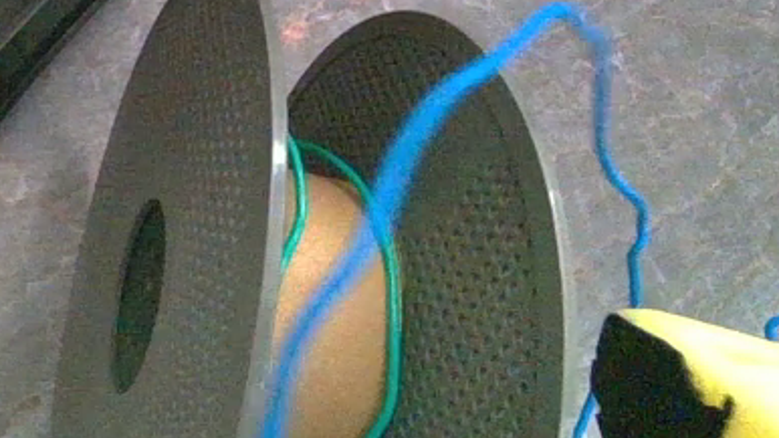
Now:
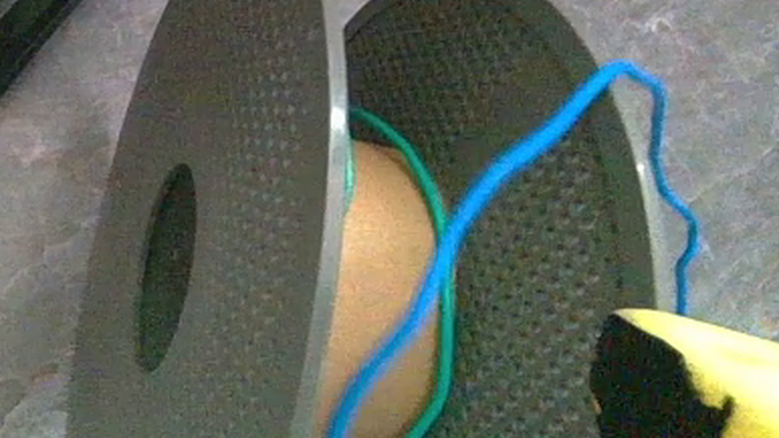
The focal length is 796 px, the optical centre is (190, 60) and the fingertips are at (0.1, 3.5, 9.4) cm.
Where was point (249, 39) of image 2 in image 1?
[209, 83]
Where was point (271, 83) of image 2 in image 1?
[226, 122]
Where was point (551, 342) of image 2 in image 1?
[481, 350]
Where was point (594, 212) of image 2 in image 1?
[514, 233]
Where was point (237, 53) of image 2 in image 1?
[199, 96]
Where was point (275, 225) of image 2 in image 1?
[234, 253]
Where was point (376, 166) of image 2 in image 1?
[330, 198]
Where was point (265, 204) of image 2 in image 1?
[225, 234]
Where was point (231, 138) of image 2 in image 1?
[195, 174]
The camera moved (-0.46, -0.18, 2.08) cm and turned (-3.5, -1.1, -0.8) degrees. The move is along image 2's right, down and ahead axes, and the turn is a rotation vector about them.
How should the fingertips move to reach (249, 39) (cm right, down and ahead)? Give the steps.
In image 1: (209, 83)
Lens distortion: small
Without the rotation = (209, 83) rotated by (3.5, 1.1, 0.8) degrees = (224, 35)
Disparity in x = 224 − 249 = -25 px
Pixels from centre = 224 − 190 = 34 px
Depth = (focal length × move right − pixels from centre × move ahead) ÷ disparity = (796 × (-0.46) − 34 × 2.08) ÷ (-25) = (-366.16 − 70.72) ÷ (-25) = -436.88 ÷ (-25) = 17.5 cm
Right of the camera = (x − centre x) × depth ÷ focal length = (249 − 190) × 17.5 ÷ 796 = 1.3 cm
Down from the camera = (y − centre y) × depth ÷ focal length = (39 − 60) × 17.5 ÷ 796 = -0.5 cm
Offset = (right, down, depth) − fingertips = (1.3, -0.5, 17.5) − (0.1, 3.5, 9.4) = (1.2, -4.0, 8.1) cm
Would closing now pinch that exact spot? no
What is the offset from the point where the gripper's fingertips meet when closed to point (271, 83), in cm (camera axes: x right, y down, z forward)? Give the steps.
In image 1: (226, 122)
Lens distortion: small
Without the rotation = (226, 122) rotated by (3.5, 1.1, 0.8) degrees = (241, 74)
Disparity in x = 241 − 271 = -30 px
Pixels from centre = 241 − 190 = 51 px
Depth = (focal length × move right − pixels from centre × move ahead) ÷ disparity = (796 × (-0.46) − 51 × 2.08) ÷ (-30) = (-366.16 − 106.08) ÷ (-30) = -472.24 ÷ (-30) = 15.7 cm
Right of the camera = (x − centre x) × depth ÷ focal length = (271 − 190) × 15.7 ÷ 796 = 1.6 cm
Down from the camera = (y − centre y) × depth ÷ focal length = (83 − 60) × 15.7 ÷ 796 = 0.5 cm
Offset = (right, down, depth) − fingertips = (1.6, 0.5, 15.7) − (0.1, 3.5, 9.4) = (1.5, -3.0, 6.3) cm
Would closing now pinch that exact spot? no
